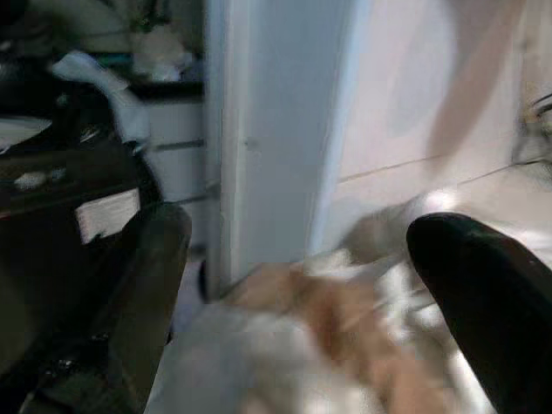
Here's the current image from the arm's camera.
[INFO] the spot at [262, 355] z distance from camera: 0.174 m
[INFO] camera range to the spot at [481, 189]: 0.482 m
[INFO] depth at the spot at [323, 142]: 0.287 m
[INFO] Euclidean the spot at [323, 142]–the spot at [262, 355]: 0.174 m
[INFO] true distance the spot at [470, 282] to the spot at [251, 71]: 0.302 m
[INFO] the spot at [481, 189] to the spot at [128, 127] dist: 0.458 m
[INFO] distance from camera to the spot at [447, 104]: 0.334 m
